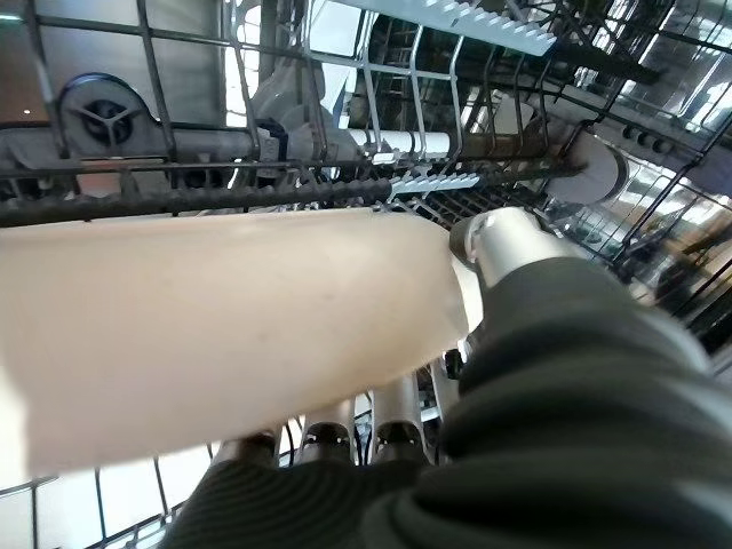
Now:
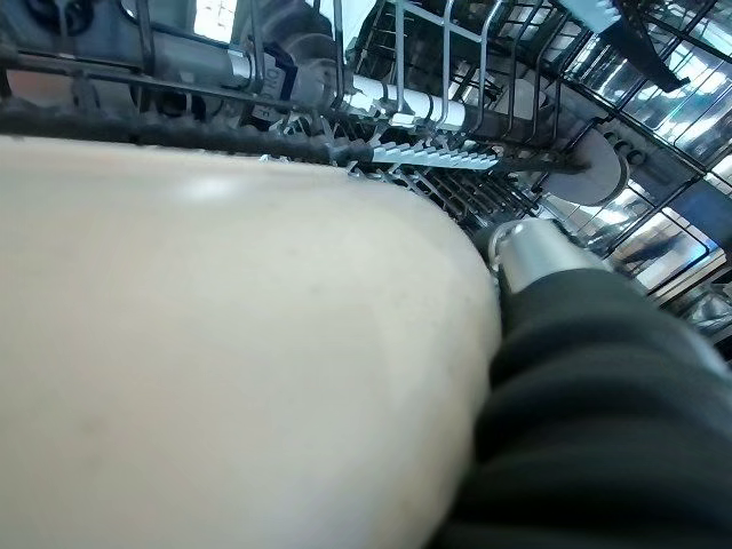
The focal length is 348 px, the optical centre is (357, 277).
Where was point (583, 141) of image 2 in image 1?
[576, 143]
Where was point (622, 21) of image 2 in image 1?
[559, 40]
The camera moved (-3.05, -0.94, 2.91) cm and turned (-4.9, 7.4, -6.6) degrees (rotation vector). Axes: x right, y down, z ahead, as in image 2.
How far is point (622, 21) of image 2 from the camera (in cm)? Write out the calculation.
In image 1: (559, 40)
Lens distortion: small
Corrected for the turn = (559, 40) rotated by (4.9, -7.4, 6.6) degrees = (539, 35)
Disparity in x = 539 - 622 = -83 px
Pixels from centre = 539 - 357 = 182 px
Depth = (focal length · move right - pixels from centre · move ahead) / disparity = (348 · (-3.05) - 182 · 2.91) / (-83) = (-1061.4 - 529.62) / (-83) = -1591.02 / (-83) = 19.2 cm
